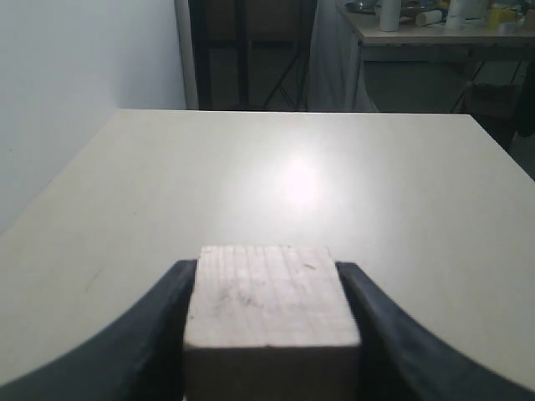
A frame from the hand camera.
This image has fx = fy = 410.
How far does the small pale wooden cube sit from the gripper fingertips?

roughly 3.9 centimeters

